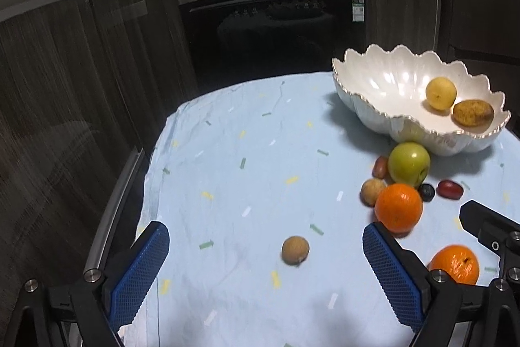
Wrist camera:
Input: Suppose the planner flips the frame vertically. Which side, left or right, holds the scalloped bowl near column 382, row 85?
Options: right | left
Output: right
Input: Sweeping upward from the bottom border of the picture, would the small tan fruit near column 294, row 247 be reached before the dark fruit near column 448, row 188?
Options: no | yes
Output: yes
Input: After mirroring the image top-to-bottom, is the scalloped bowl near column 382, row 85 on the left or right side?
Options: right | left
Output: right
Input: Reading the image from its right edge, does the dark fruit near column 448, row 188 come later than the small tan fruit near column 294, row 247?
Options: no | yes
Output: no
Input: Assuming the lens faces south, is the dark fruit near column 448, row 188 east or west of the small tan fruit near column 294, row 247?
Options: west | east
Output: west
